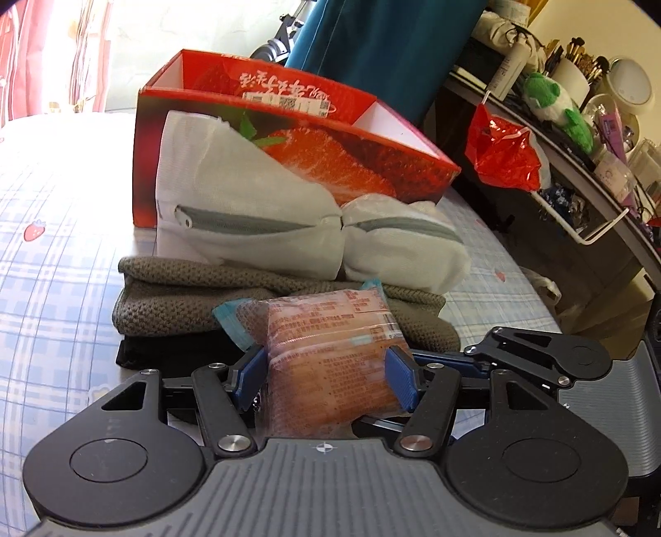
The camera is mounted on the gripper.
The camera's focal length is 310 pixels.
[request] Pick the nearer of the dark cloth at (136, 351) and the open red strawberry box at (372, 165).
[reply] It looks like the dark cloth is nearer.
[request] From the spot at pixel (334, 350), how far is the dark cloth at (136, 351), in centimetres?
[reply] Looks like 12.3 centimetres.
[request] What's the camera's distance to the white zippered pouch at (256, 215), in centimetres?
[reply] 19.1 centimetres.
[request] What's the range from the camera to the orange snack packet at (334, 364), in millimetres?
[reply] Maybe 146 millimetres.
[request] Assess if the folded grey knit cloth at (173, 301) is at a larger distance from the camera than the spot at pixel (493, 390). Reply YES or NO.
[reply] YES.
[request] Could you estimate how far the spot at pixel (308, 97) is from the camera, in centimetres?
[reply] 39.0 centimetres from the camera.
